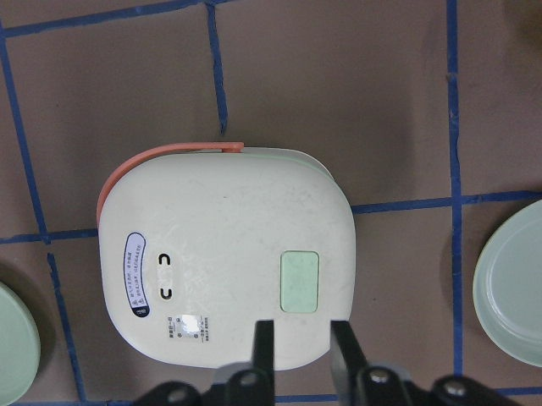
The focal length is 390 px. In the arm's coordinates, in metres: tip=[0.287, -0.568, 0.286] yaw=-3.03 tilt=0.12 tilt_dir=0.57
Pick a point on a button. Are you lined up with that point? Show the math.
Button: pixel (300, 266)
Where the gripper would land: (308, 267)
Offset right in the picture ≈ -0.005 m
Offset up in the picture ≈ 0.002 m
Picture right, in the arm's axes = (cos(yaw), sin(yaw)) = (cos(-3.03), sin(-3.03)) = (-0.994, -0.111)
Picture up, in the arm's axes = (-sin(yaw), cos(yaw)) = (0.111, -0.994)
Move = offset right × picture right + offset up × picture up = -0.005 × (-0.994, -0.111) + 0.002 × (0.111, -0.994) = (0.005, -0.001) m
Target = tip + move = (0.287, -0.568) + (0.005, -0.001) = (0.292, -0.569) m
Distance to move = √(0.005² + (-0.001)²) = 0.005 m
Lined up (within 0.02 m)? 0.005 < 0.02, so yes
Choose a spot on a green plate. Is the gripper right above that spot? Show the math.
Green plate: pixel (506, 289)
Where the gripper would land: (308, 267)
Offset right in the picture ≈ 0.214 m
Offset up in the picture ≈ -0.079 m
Picture right, in the arm's axes = (cos(yaw), sin(yaw)) = (cos(-3.03), sin(-3.03)) = (-0.994, -0.111)
Picture up, in the arm's axes = (-sin(yaw), cos(yaw)) = (0.111, -0.994)
Move = offset right × picture right + offset up × picture up = 0.214 × (-0.994, -0.111) + (-0.079) × (0.111, -0.994) = (-0.221, 0.055) m
Target = tip + move = (0.287, -0.568) + (-0.221, 0.055) = (0.066, -0.513) m
Distance to move = √((-0.221)² + 0.055²) = 0.228 m
Lined up (within 0.02 m)? 0.228 ≥ 0.02, so no
